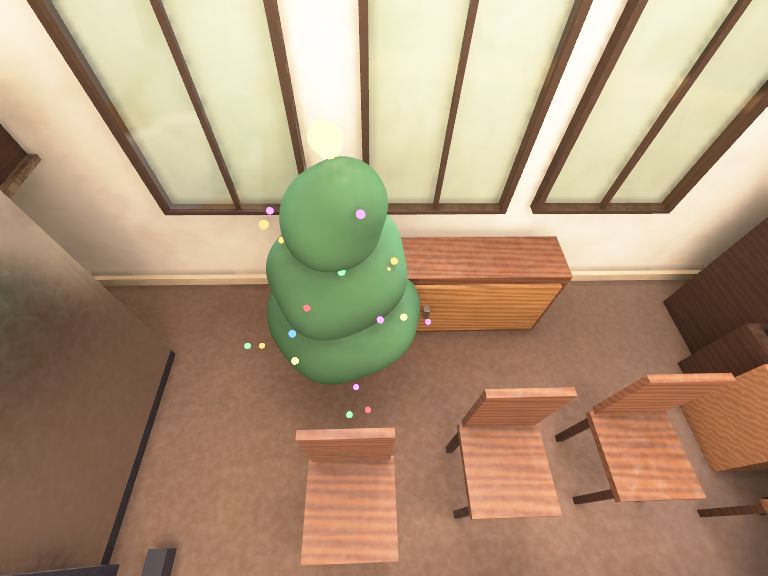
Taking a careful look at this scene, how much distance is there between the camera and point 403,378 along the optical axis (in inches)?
104.05

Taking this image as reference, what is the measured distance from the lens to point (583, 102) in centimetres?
187.3

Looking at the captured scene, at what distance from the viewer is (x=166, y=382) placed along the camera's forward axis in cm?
257.7

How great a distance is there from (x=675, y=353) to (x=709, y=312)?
38.5 centimetres

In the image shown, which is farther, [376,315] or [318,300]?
[376,315]

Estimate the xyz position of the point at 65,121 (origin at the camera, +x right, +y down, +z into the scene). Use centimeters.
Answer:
(-169.7, -88.7, 192.8)

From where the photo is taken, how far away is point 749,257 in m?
2.378

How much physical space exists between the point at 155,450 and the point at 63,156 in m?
1.863

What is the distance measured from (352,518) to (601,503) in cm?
158.7

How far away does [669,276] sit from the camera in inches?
125.30

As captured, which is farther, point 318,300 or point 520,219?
point 520,219

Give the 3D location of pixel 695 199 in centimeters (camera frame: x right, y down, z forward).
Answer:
(218.2, -62.0, 253.4)

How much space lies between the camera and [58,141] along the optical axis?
2021 millimetres

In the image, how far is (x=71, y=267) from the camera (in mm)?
1766

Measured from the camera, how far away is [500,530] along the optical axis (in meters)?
2.131

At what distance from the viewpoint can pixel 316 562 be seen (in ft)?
5.308

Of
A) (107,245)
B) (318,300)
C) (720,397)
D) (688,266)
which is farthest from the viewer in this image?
(688,266)

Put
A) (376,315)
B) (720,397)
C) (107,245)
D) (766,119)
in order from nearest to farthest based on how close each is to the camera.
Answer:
(376,315) < (766,119) < (720,397) < (107,245)

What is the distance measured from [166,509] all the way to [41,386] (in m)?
1.060

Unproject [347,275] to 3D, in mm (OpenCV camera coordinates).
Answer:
(-166, -57, 1647)

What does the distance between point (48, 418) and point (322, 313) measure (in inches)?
51.76

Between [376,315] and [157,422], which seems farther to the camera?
[157,422]

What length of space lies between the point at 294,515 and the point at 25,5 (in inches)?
109.53
